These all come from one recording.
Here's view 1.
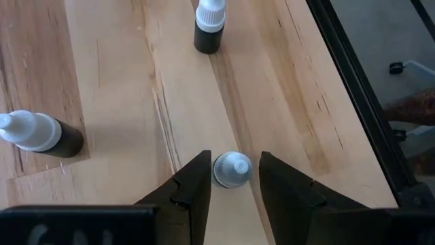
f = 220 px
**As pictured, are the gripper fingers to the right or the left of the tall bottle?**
right

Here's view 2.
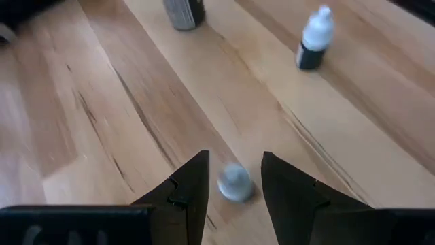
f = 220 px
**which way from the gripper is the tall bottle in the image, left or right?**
right

